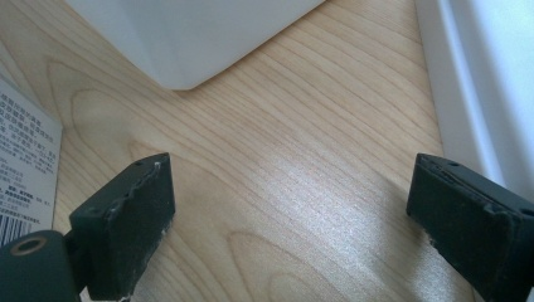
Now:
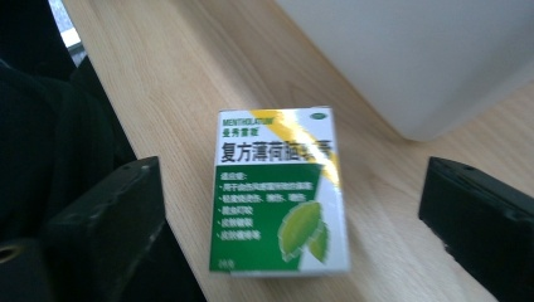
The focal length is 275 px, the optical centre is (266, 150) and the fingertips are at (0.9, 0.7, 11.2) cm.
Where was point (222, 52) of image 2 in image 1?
out of view
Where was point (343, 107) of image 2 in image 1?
[108, 72]
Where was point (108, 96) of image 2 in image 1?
out of view
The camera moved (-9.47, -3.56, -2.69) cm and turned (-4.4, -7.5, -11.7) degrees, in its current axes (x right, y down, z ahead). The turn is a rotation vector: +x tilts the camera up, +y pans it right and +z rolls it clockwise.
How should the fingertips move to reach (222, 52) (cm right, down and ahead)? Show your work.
In image 1: out of view, so can't triangulate
Depth ≈ 18.6 cm
Right of the camera = (x − centre x) × depth ÷ focal length = (222 − 266) × 18.6 ÷ 275 = -3.0 cm
Down from the camera = (y − centre y) × depth ÷ focal length = (52 − 150) × 18.6 ÷ 275 = -6.6 cm
Offset = (right, down, depth) − fingertips = (-3.0, -6.6, 18.6) − (0.9, 0.7, 11.2) = (-3.9, -7.3, 7.4) cm
Between the fingers? no
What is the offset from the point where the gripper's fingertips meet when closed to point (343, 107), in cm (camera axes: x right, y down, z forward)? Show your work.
In image 1: (108, 72)
Lens distortion: small
Corrected for the turn = (108, 72) rotated by (4.4, 7.5, 11.7) degrees = (169, 28)
Disparity in x = 169 − 343 = -174 px
Pixels from centre = 169 − 266 = -97 px
Depth = (focal length × move right − pixels from centre × move ahead) ÷ disparity = (275 × (-9.47) − (-97) × (-2.69)) ÷ (-174) = (-2604.25 − 260.93) ÷ (-174) = -2865.18 ÷ (-174) = 16.5 cm
Right of the camera = (x − centre x) × depth ÷ focal length = (343 − 266) × 16.5 ÷ 275 = 4.6 cm
Down from the camera = (y − centre y) × depth ÷ focal length = (107 − 150) × 16.5 ÷ 275 = -2.6 cm
Offset = (right, down, depth) − fingertips = (4.6, -2.6, 16.5) − (0.9, 0.7, 11.2) = (3.7, -3.3, 5.3) cm
Between the fingers? no
